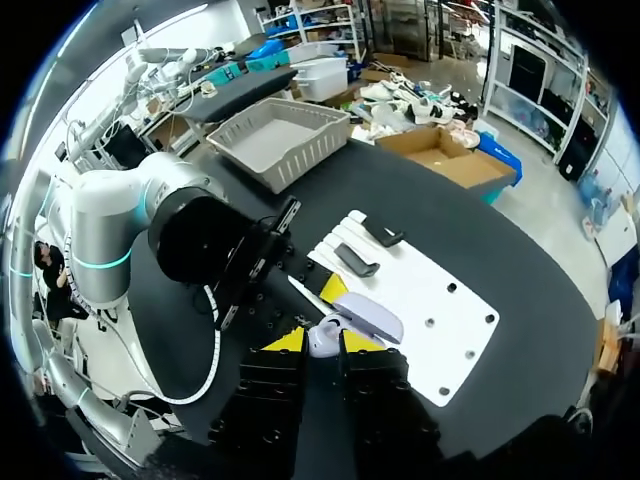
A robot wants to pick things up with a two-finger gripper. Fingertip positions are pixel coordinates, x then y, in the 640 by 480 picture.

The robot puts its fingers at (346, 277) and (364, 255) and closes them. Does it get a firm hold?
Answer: Yes

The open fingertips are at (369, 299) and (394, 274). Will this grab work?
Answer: No

